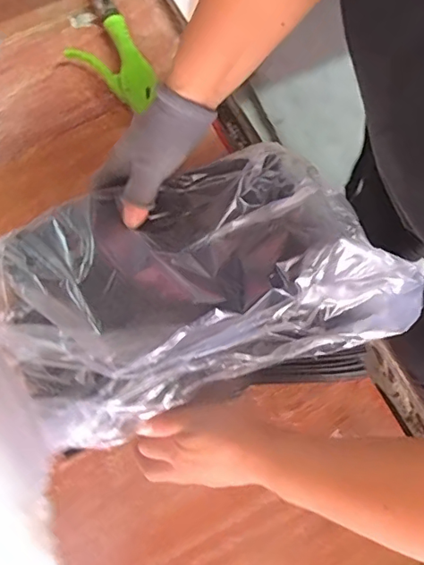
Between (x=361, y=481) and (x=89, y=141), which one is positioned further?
(x=89, y=141)

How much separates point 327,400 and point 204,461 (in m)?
0.162

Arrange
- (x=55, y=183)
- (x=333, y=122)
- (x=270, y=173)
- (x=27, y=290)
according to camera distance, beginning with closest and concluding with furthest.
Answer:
(x=27, y=290) → (x=270, y=173) → (x=55, y=183) → (x=333, y=122)

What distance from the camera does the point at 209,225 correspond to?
1.439 feet

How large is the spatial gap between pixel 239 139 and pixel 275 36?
0.584ft

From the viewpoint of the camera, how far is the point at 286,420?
48.1cm

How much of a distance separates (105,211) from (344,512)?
0.944 feet

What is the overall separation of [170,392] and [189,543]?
18.0cm

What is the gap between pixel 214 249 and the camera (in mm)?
403

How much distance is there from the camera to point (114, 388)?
36.1cm

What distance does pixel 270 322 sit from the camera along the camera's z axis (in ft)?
1.257

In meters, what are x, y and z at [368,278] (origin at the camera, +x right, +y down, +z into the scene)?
(0.136, -0.003, 0.440)

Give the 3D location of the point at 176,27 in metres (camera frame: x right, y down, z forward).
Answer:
(-0.042, -0.299, 0.605)

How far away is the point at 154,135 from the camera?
411 mm

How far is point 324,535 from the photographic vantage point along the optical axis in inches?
17.68

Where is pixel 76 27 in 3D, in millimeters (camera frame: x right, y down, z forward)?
(-160, -301, 608)

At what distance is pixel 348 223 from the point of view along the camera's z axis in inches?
17.96

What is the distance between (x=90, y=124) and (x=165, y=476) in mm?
385

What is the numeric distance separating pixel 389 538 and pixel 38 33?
621 millimetres

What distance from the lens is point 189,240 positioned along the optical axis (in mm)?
430

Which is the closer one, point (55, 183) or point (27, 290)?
point (27, 290)

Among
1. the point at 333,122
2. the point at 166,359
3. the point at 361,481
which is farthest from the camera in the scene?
the point at 333,122

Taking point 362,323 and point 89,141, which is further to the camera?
point 89,141
